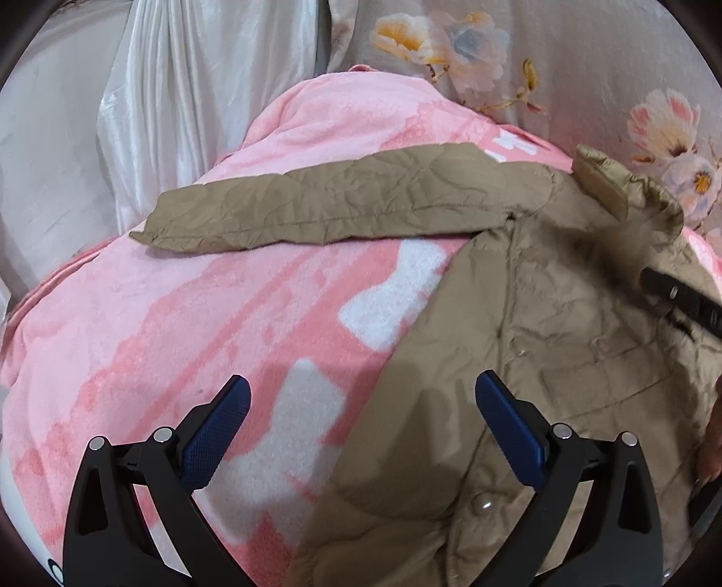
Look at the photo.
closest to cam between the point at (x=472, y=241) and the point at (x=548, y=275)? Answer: the point at (x=548, y=275)
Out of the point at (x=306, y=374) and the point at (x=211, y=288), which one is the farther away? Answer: The point at (x=211, y=288) is more distant.
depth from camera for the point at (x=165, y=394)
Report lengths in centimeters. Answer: Roughly 14.1 centimeters from the viewpoint.
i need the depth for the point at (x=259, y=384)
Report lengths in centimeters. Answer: Roughly 15.1 centimeters from the viewpoint.
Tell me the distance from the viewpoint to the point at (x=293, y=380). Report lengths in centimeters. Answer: 15.4 centimeters or so.
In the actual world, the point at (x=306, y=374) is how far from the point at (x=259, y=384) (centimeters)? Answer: About 2.9 centimeters apart.
